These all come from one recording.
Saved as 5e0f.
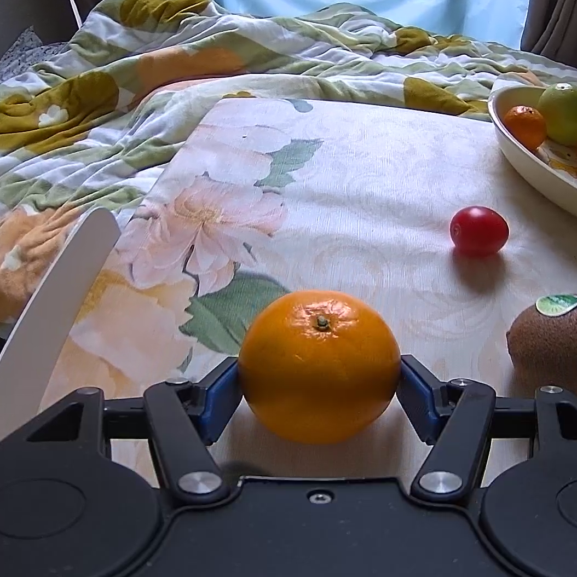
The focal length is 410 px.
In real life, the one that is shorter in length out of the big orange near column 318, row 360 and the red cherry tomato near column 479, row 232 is the red cherry tomato.
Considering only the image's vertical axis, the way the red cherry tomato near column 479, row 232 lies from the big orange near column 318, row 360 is up.
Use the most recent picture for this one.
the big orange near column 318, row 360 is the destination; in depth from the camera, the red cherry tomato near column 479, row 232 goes closer
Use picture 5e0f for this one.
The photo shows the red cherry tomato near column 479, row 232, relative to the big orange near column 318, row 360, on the right.
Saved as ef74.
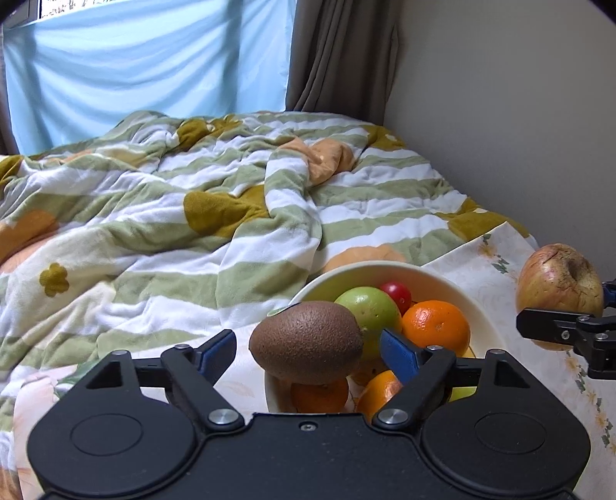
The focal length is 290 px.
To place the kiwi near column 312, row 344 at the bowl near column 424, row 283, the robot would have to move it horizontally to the right in the image.
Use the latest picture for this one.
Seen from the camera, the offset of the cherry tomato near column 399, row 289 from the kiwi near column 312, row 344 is 6.8 centimetres to the right, 2.2 centimetres up and 7.7 centimetres forward.
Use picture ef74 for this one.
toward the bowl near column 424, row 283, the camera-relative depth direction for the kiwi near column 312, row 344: farther
